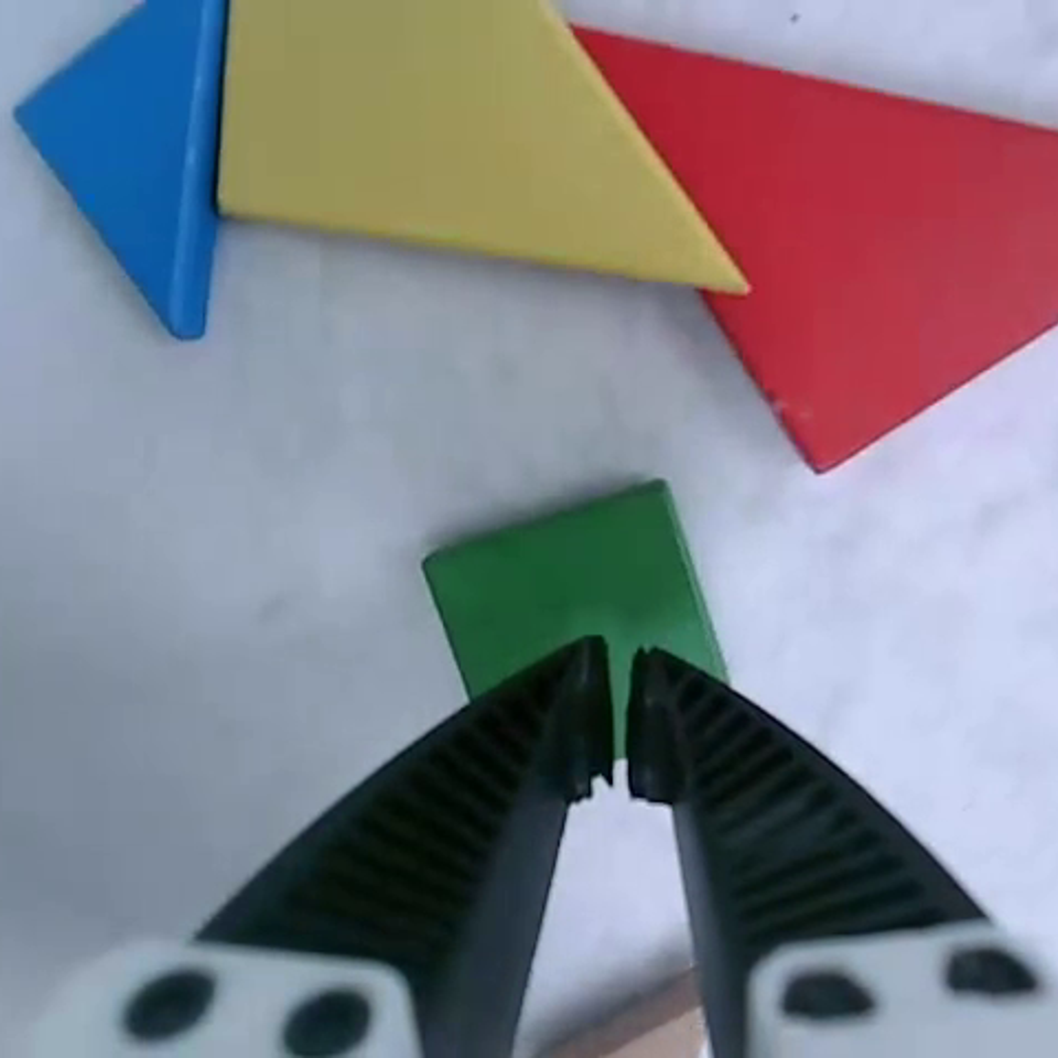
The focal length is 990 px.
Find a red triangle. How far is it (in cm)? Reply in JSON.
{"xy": [924, 234], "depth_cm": 12.7}
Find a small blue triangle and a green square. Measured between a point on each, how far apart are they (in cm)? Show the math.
Small blue triangle: pixel (144, 153), depth ≈ 12.4 cm
Green square: pixel (571, 587), depth ≈ 13.6 cm
Gap across the image ≈ 7.5 cm
Depth gap = 13.6 − 12.4 = 1.2 cm
Straight-line distance = √(gap across the image² + depth gap²) = √(7.5² + 1.2²) = 7.6 cm
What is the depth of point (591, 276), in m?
0.134
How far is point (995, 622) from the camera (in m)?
0.143
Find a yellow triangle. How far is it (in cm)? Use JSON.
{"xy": [428, 131], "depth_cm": 12.2}
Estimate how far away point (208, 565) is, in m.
0.138
